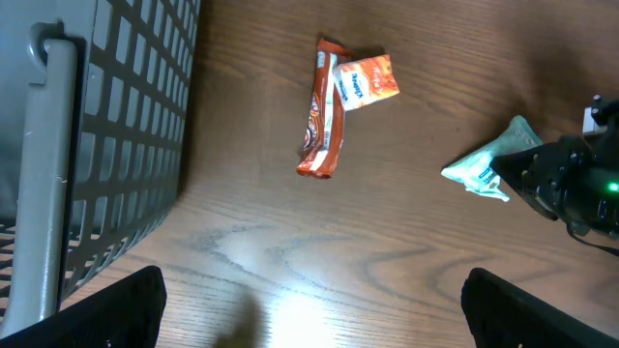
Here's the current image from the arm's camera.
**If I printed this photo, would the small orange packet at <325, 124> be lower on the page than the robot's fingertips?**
no

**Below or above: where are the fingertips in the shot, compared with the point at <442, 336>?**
above

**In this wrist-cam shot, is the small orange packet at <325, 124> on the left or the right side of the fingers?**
right

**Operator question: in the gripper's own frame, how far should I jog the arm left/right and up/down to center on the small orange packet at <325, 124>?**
16 millimetres to the right / 40 millimetres down

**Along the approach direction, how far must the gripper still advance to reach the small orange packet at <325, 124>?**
294 millimetres

